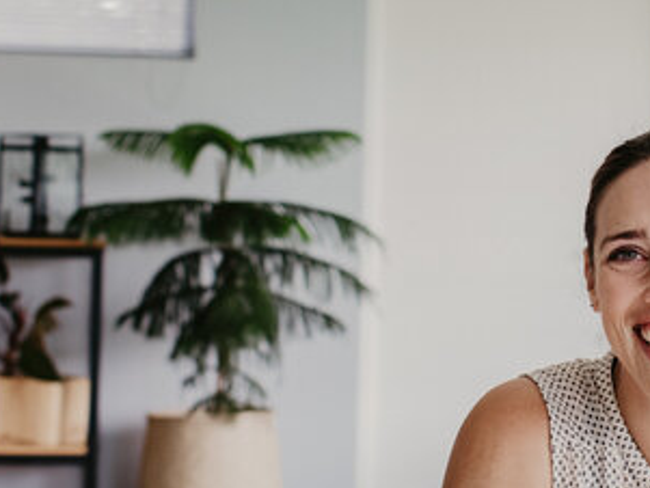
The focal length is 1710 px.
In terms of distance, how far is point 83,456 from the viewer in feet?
14.2

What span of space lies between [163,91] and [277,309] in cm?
78

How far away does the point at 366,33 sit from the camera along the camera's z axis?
4663mm

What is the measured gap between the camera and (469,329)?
15.5ft

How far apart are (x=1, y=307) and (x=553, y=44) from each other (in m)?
1.66

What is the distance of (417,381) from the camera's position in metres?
4.71

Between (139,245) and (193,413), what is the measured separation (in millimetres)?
573

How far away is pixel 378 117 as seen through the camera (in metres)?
4.73

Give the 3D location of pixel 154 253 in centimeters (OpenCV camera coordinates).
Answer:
(-45, 3, 463)

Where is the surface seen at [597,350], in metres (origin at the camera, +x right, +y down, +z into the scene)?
(0.77, 0.30, 4.78)

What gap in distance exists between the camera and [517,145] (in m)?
4.74

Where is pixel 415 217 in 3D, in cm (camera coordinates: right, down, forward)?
(25, -7, 472)

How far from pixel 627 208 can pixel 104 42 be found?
10.8 ft

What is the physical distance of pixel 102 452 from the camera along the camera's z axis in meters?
4.62

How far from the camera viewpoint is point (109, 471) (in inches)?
182

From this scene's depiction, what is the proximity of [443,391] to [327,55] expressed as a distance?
0.97 meters

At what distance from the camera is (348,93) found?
15.3 ft

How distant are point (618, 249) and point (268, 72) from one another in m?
3.17
